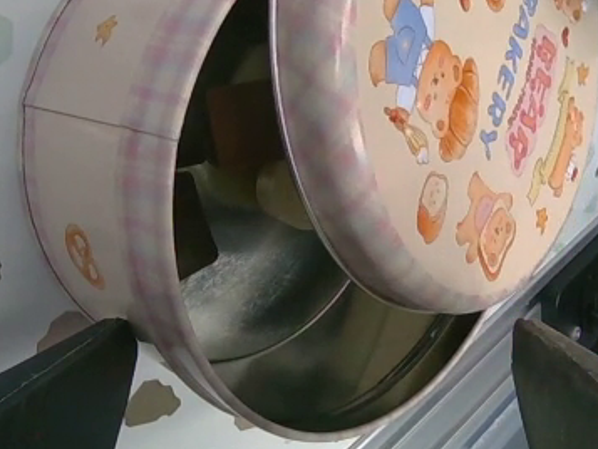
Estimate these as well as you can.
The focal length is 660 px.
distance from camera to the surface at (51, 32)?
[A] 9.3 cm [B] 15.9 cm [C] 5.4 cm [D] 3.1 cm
B
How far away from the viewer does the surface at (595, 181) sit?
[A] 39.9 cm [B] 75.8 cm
A
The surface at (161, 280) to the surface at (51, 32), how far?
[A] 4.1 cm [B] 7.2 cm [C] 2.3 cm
B
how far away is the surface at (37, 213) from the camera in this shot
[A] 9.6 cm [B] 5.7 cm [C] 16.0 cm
C
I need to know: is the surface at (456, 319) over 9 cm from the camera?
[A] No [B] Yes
B
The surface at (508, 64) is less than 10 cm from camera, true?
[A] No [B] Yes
A
